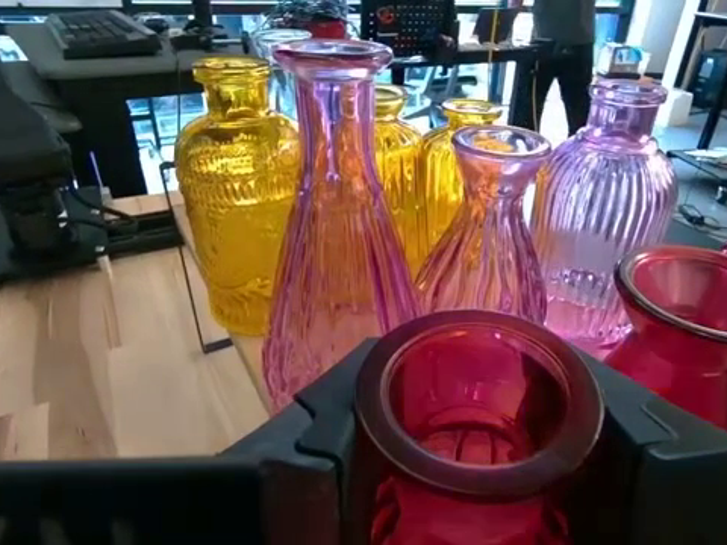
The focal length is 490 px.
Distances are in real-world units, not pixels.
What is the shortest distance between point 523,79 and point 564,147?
10.467ft

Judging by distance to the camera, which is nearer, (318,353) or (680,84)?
(318,353)

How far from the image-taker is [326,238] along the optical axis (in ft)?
0.546

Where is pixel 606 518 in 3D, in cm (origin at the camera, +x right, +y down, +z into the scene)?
(3.5, 3.5, 6.7)

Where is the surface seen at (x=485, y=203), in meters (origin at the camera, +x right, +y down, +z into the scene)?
(0.047, -0.026, 0.183)

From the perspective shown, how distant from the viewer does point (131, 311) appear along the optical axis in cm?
52.8

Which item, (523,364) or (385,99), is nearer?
(523,364)

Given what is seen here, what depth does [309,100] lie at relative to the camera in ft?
0.477

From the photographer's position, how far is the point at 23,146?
0.512 meters

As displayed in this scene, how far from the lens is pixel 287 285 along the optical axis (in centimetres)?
17.9

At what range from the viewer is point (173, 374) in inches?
17.65

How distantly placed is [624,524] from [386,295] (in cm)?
11.8

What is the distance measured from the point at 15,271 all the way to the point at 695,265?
2.087 ft

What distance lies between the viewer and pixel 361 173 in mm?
161

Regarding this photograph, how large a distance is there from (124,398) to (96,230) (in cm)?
27.5

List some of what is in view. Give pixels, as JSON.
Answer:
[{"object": "red ribbed glass vase", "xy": [479, 395]}]

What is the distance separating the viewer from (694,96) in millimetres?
3823

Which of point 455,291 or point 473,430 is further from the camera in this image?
point 455,291
